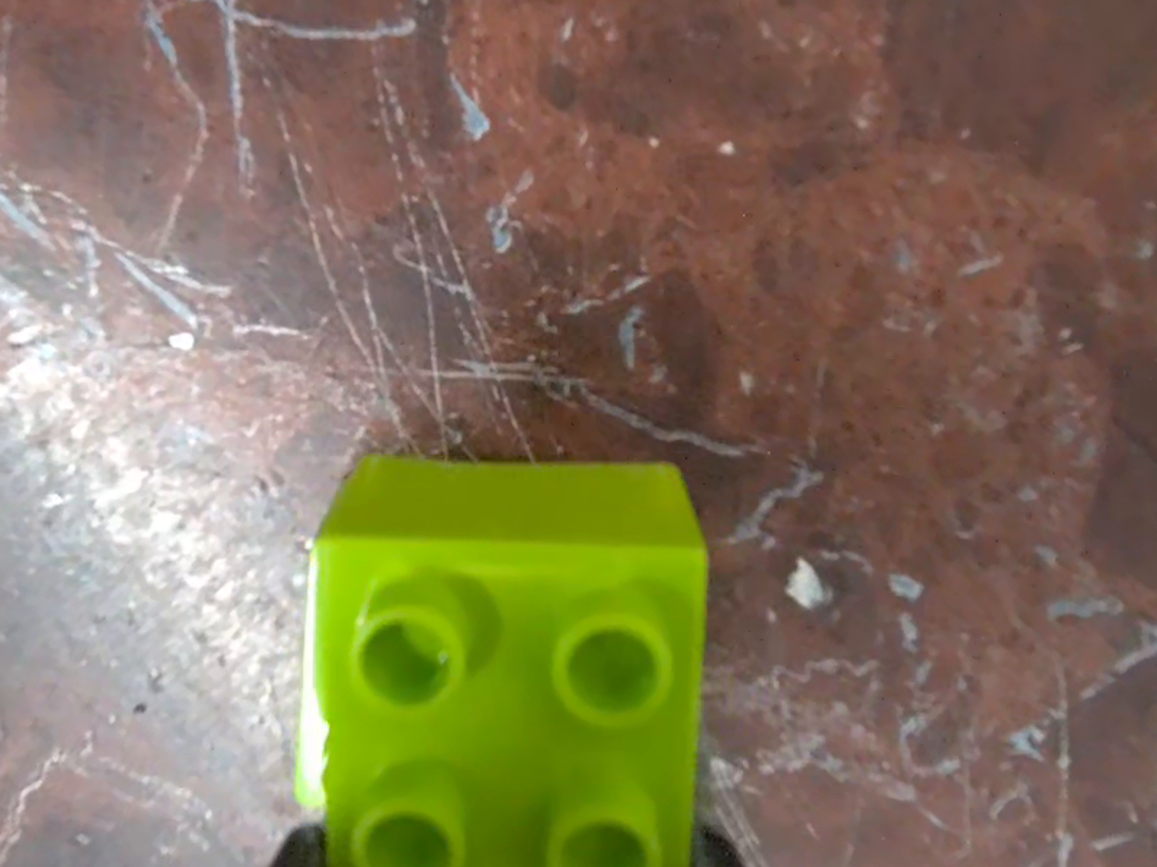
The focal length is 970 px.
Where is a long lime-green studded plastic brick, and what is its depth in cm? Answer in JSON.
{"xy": [505, 586], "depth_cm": 7.8}
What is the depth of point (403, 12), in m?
0.117
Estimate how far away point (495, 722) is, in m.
0.079
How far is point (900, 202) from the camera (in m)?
0.119
